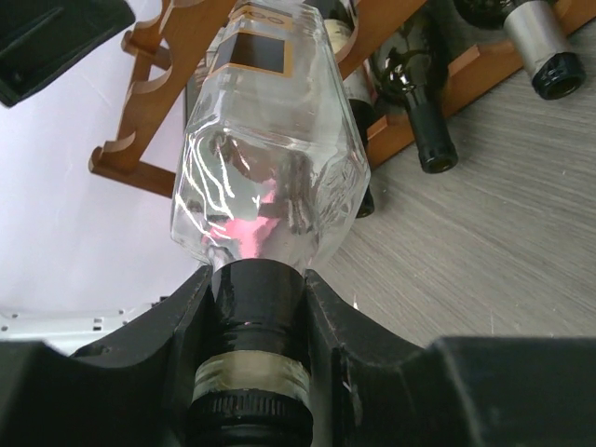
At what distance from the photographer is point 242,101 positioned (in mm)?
138

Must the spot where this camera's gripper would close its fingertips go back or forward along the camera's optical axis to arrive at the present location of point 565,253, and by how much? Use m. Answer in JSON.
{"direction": "forward", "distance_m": 0.134}

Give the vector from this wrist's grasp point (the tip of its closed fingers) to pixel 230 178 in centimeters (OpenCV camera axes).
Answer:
(-0.5, -3.4, -2.3)

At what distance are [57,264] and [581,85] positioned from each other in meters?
0.757

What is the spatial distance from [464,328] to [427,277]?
0.055 meters

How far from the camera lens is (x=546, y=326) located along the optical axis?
0.279 m

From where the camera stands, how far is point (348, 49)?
321 millimetres

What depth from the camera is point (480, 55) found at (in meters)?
0.332

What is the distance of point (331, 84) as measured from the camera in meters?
0.164

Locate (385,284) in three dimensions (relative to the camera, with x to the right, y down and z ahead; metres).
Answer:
(0.084, 0.060, 0.402)

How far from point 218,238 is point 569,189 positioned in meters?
0.273

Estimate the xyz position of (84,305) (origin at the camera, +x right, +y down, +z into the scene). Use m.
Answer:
(-0.414, 0.160, 0.744)

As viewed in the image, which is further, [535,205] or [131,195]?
[131,195]

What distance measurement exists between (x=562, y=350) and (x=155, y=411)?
0.198 ft

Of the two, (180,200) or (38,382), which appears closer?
(38,382)

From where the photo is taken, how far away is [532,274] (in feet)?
0.968

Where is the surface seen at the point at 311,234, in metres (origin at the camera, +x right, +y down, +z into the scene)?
(0.004, 0.003, 0.128)

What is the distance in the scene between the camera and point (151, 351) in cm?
7.2

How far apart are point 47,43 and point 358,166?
0.592 ft

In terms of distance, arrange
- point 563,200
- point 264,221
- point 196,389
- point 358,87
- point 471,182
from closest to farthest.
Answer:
point 196,389 → point 264,221 → point 563,200 → point 471,182 → point 358,87

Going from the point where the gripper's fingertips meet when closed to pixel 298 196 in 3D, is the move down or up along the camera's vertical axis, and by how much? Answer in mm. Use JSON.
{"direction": "up", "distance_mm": 28}

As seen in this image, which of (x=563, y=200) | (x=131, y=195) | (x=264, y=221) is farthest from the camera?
(x=131, y=195)

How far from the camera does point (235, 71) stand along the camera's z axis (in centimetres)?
15.1

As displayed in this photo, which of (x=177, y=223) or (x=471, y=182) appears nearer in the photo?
(x=177, y=223)

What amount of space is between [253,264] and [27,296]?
75.5 cm

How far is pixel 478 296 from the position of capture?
0.322 metres

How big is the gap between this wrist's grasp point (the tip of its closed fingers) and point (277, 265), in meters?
0.038
